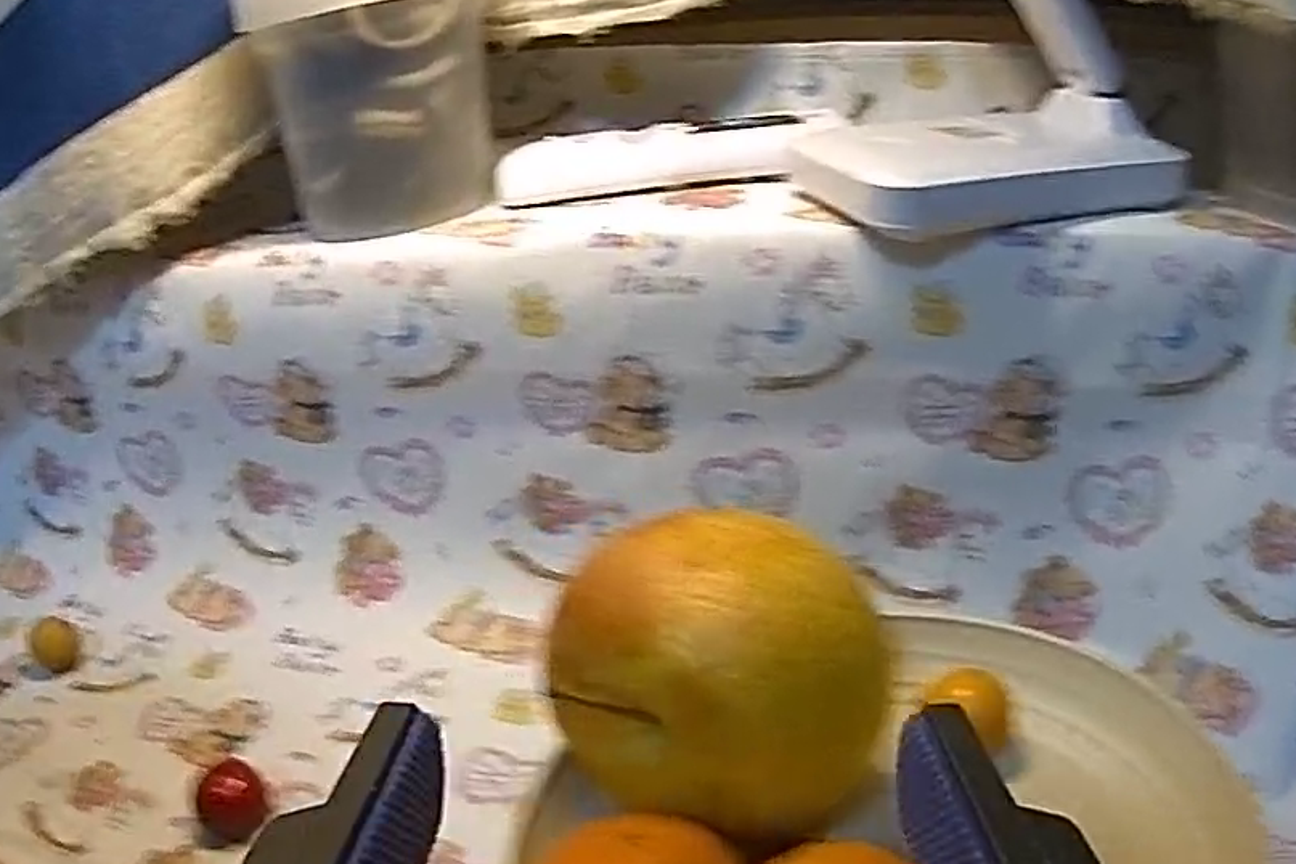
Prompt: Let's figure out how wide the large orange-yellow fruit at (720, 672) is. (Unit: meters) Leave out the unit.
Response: 0.084

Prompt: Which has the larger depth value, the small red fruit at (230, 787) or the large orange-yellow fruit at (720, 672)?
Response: small red fruit

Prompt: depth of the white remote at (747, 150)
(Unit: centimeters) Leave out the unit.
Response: 35.3

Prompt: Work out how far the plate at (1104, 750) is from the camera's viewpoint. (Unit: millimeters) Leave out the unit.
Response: 265

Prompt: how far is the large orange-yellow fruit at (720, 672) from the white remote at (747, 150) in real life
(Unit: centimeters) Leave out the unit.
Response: 21.6

